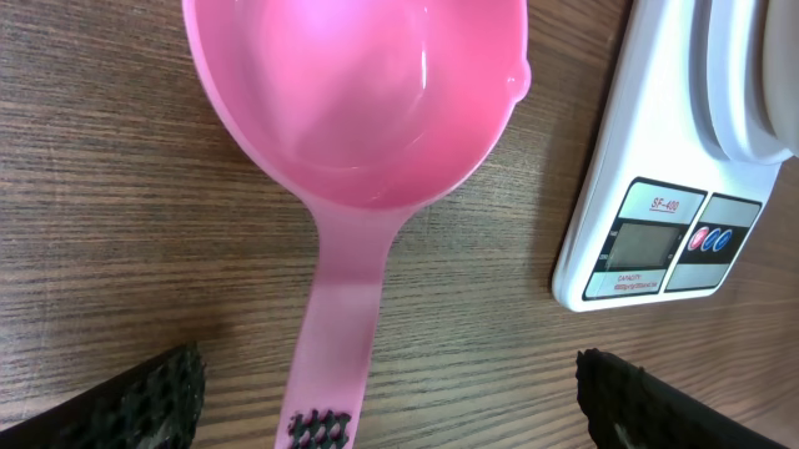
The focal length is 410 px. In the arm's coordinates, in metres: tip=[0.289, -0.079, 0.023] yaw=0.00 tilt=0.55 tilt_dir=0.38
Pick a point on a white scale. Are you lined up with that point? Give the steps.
White scale: pixel (649, 213)
Where the gripper would land: (385, 357)
Error right in the image ≈ 0.133 m
Error up in the image ≈ 0.019 m
Image right, in the arm's axes = (cos(yaw), sin(yaw)) = (cos(0.00), sin(0.00)) = (1.000, 0.000)
Image up, in the arm's axes = (-sin(yaw), cos(yaw)) = (0.000, 1.000)
Move = error right × image right + error up × image up = 0.133 × (1.000, 0.000) + 0.019 × (0.000, 1.000) = (0.133, 0.019) m
Goal = tip + move = (0.289, -0.079) + (0.133, 0.019) = (0.422, -0.060) m
Length of the move = √(0.133² + 0.019²) = 0.134 m
Lined up (within 0.02 m)? 0.134 ≥ 0.02, so no
